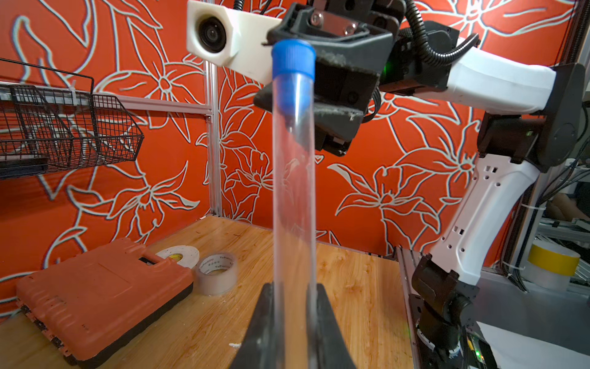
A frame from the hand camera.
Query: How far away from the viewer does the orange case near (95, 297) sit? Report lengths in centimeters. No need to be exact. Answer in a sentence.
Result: The camera is separated from the orange case near (95, 297) by 38 centimeters.
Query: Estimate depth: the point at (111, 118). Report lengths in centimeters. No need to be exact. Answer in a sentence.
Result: The photo places the point at (111, 118) at a depth of 51 centimeters.
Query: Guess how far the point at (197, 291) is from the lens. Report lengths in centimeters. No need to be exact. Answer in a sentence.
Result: In this image, the depth of the point at (197, 291) is roughly 47 centimeters.
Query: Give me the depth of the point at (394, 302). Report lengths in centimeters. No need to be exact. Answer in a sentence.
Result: The z-distance from the camera to the point at (394, 302) is 48 centimeters.
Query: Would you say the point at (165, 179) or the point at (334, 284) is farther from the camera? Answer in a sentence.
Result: As for the point at (165, 179) and the point at (334, 284), the farther away is the point at (165, 179).
